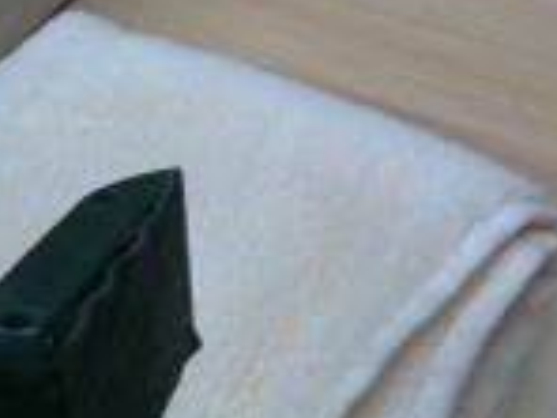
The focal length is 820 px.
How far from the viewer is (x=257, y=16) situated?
0.276m

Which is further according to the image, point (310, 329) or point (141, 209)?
point (310, 329)

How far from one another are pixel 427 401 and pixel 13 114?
4.48 inches

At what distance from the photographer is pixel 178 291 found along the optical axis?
0.095m

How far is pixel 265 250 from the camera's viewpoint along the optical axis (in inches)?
6.27

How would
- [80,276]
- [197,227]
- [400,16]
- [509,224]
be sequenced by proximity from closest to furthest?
[80,276]
[509,224]
[197,227]
[400,16]

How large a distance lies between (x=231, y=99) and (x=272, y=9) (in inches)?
4.33

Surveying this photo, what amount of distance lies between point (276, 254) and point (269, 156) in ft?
0.069

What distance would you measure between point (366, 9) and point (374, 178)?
12.4 centimetres

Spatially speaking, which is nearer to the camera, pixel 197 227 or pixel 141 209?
pixel 141 209

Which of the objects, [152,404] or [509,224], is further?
[509,224]

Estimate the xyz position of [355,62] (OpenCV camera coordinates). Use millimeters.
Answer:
(24, -45, 250)

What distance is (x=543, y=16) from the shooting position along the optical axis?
236mm

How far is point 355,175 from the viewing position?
156mm

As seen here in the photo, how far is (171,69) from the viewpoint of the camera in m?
0.186

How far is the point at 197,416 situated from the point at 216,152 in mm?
53

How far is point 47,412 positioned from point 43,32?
0.161 metres

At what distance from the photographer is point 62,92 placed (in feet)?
0.630

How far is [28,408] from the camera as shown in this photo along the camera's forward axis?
0.069 m

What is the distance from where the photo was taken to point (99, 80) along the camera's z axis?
0.625ft

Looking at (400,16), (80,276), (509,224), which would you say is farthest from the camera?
(400,16)

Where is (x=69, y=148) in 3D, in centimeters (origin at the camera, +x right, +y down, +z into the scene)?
(-4.4, -1.3, 18.4)

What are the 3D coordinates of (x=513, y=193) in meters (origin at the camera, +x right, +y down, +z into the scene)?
(0.043, -0.003, 0.145)
